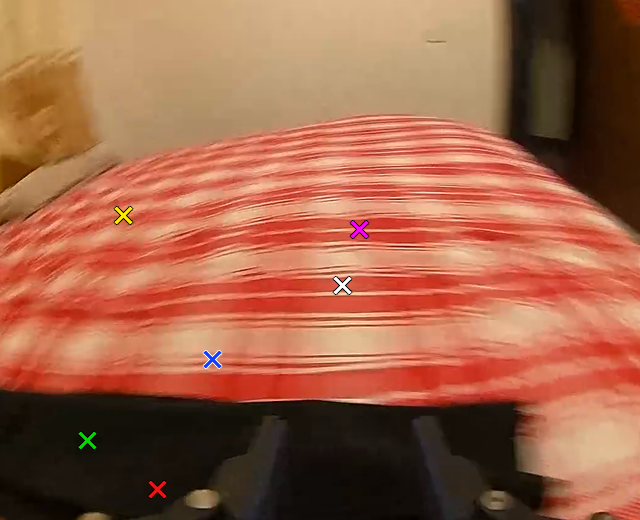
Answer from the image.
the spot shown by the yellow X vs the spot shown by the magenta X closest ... The spot shown by the magenta X.
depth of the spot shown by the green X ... 27 cm.
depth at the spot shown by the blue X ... 36 cm.
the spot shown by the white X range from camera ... 45 cm.
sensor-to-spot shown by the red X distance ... 22 cm.
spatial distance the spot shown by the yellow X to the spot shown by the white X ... 64 cm.
